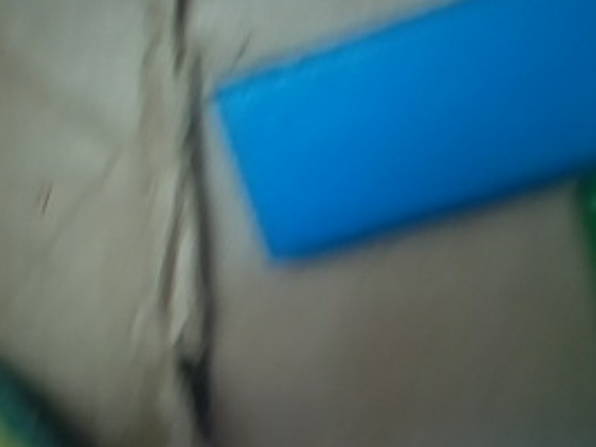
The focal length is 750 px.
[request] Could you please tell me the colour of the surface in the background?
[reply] The surface is a beige or brownish-grey colour.
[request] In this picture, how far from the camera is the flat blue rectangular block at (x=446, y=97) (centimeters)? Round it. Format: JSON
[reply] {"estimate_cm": 11}
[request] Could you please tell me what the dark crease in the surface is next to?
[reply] The dark crease is next to the left end of a blue rectangular object.
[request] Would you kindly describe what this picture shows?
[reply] It is a blurry close-up of a blue rectangular object on a creased beige surface, with bits of green at the right edge and a dark green and yellowish shape in the lower left corner.
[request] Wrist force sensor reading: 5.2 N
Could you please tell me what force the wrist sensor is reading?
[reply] It reads 5.2 N.
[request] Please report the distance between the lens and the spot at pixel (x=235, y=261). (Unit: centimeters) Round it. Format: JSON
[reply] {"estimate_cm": 13}
